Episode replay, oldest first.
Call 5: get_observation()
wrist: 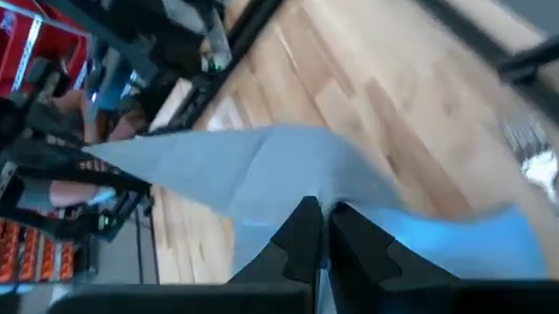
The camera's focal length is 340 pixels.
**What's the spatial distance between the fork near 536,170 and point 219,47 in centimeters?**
58.1

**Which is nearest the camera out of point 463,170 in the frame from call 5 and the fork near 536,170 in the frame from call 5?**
fork near 536,170 in the frame from call 5

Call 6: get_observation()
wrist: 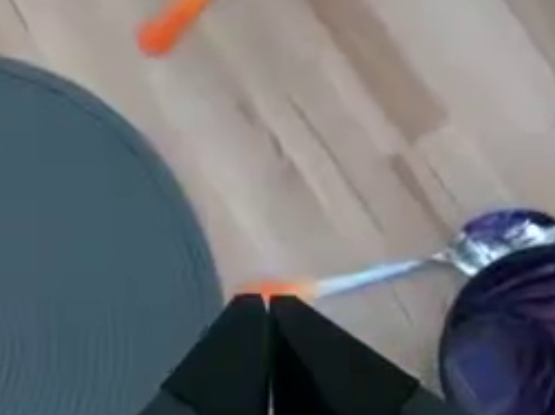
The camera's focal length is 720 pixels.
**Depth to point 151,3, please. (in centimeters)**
43.5

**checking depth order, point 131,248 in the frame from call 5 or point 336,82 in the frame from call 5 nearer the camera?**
point 336,82 in the frame from call 5

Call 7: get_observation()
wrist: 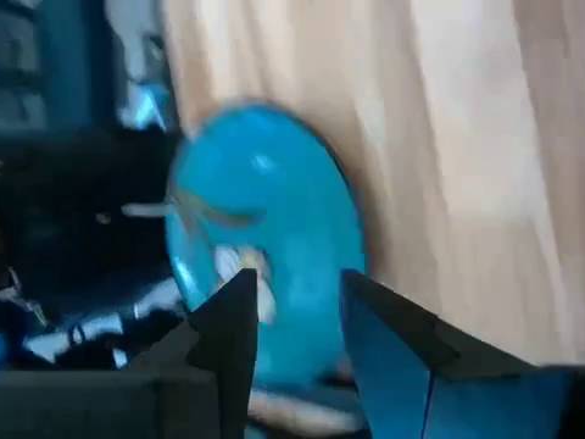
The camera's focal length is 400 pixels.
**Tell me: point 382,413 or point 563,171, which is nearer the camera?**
point 382,413

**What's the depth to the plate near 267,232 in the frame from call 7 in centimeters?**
31.5

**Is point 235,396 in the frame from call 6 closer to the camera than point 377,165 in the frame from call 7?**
Yep

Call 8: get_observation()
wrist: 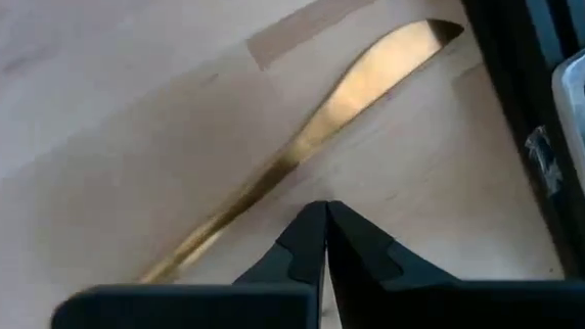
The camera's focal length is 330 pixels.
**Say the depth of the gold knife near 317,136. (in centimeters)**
10.3

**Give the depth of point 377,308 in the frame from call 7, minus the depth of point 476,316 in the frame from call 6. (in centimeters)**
-27.1

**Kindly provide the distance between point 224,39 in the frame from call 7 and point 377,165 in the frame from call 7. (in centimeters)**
17.9

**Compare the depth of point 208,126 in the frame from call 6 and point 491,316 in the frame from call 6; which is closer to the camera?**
point 491,316 in the frame from call 6

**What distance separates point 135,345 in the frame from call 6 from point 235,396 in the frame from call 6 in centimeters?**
32.7

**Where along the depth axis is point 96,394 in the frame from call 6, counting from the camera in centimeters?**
37.9

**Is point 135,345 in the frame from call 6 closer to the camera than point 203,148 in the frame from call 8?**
Nope

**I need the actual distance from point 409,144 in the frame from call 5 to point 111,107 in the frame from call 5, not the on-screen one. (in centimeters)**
103.2

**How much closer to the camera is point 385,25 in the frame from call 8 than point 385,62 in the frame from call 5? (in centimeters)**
31.6

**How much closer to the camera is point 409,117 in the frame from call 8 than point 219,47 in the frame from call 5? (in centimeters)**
58.1

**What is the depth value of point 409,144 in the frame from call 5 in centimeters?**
37.2

